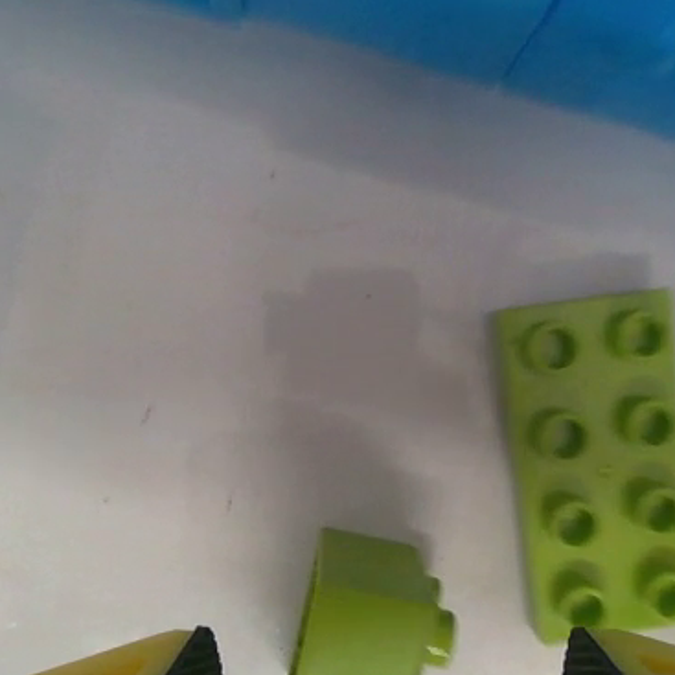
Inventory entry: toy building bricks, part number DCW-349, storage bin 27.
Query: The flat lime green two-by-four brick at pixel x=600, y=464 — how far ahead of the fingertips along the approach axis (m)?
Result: 0.046 meters
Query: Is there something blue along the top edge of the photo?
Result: Yes, a blue object runs along the top edge.
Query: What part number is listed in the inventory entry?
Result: DCW-349
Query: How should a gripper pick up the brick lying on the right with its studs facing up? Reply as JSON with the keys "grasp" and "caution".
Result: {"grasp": "Close the fingers on two opposite sides of the brick", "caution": "Keep the fingers low, since the brick looks flat, and avoid hitting the other brick"}
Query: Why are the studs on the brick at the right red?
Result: They're green, not red.
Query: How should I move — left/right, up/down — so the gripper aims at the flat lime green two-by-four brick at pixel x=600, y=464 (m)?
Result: 0.039 meters to the right, 0.003 meters up
